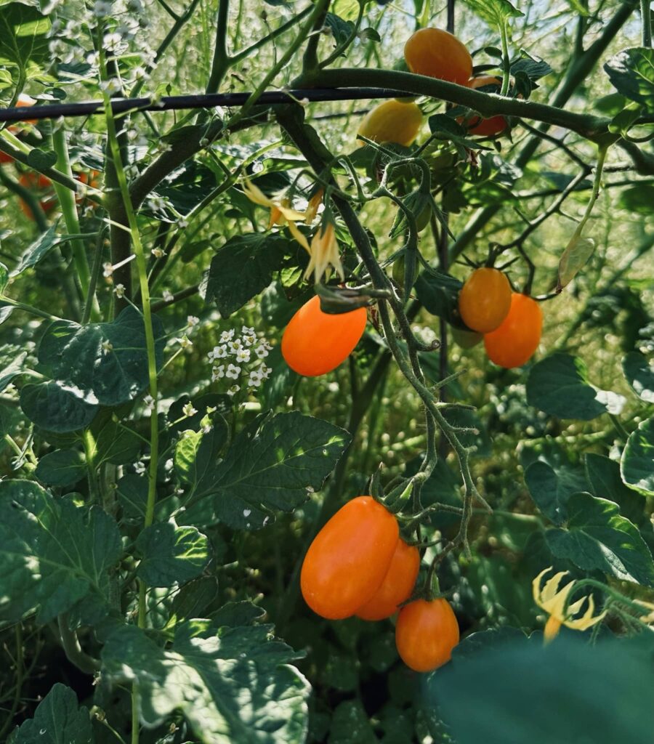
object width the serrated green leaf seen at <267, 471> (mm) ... 33
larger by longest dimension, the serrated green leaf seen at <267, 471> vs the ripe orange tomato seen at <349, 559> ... serrated green leaf
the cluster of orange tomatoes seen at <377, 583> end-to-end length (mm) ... 61
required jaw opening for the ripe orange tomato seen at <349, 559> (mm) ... 26
